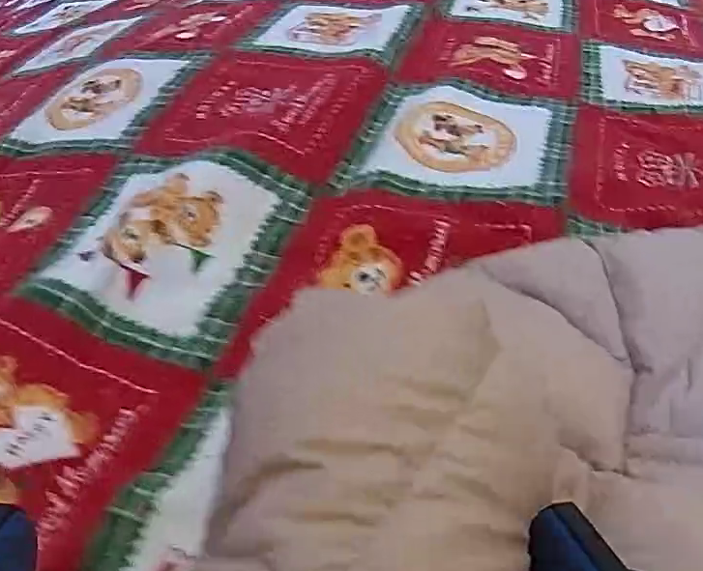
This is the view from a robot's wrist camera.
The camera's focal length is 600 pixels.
### What's the camera depth reading for the spot at pixel (691,562) (cm)? Number only.
9.5

### Given 30 centimeters, is the spot at pixel (422,228) nearer the camera than that? (yes/no)
yes

### Would you say the spot at pixel (51,419) or the spot at pixel (675,164) is farther from the camera?
spot at pixel (675,164)

